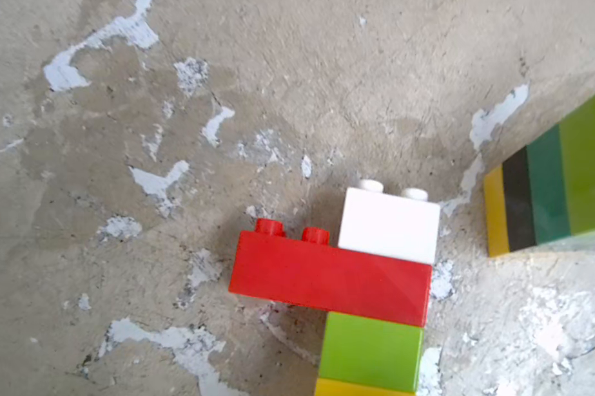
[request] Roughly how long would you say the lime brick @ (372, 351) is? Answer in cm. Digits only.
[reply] 3.1
